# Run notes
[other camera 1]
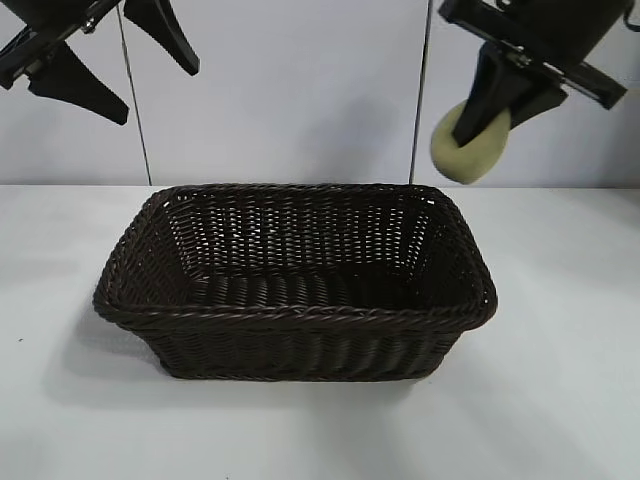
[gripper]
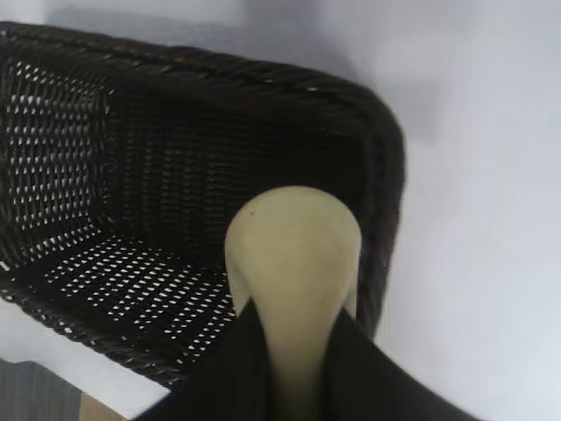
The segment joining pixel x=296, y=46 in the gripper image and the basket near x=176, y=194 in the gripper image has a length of 137 mm.
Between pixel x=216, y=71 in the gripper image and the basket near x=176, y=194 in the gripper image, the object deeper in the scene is the basket near x=176, y=194 in the gripper image.
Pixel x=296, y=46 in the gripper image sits 296 mm from the camera.
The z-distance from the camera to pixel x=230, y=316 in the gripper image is 298 mm.
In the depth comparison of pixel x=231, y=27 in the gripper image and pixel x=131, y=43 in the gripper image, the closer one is pixel x=131, y=43 in the gripper image.
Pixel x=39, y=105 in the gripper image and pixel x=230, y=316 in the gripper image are 198 mm apart.
